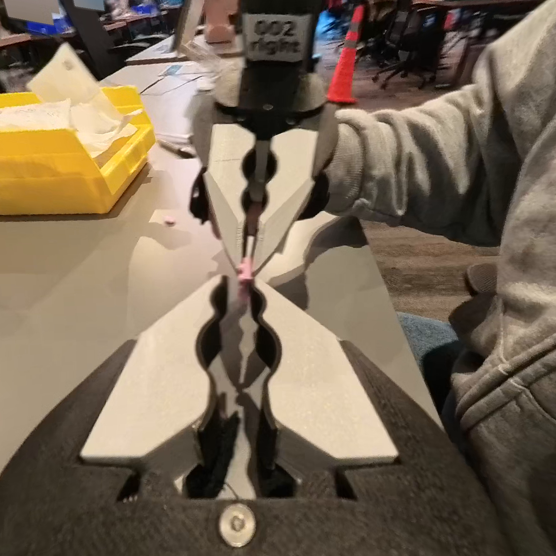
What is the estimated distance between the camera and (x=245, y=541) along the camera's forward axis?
0.045 meters

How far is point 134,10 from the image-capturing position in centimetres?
474.7

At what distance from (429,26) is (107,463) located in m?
5.179

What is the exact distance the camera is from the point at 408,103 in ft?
11.661

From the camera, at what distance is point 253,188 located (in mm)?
232

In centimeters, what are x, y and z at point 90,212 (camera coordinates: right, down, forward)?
(-24.4, -8.1, 38.4)

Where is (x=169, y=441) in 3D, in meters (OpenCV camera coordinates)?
(-0.024, 0.035, 0.060)

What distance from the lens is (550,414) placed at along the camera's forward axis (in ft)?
0.549

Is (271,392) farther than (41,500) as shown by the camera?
Yes

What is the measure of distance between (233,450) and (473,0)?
4548 millimetres

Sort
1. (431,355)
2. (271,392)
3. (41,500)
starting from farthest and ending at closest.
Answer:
(431,355), (271,392), (41,500)

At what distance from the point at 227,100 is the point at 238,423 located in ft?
0.662

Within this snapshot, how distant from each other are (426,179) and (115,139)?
15.22 inches

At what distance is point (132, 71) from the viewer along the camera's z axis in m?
1.324

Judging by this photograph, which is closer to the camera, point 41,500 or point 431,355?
point 41,500

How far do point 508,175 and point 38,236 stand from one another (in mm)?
489

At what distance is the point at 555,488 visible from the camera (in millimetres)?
162

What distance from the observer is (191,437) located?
0.204 ft

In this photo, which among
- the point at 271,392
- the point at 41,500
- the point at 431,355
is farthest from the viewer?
the point at 431,355

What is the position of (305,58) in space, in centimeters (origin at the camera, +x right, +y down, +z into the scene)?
(1.4, -14.0, 22.6)

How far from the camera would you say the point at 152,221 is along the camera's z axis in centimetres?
37.8

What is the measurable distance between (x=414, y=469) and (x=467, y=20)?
5594 millimetres
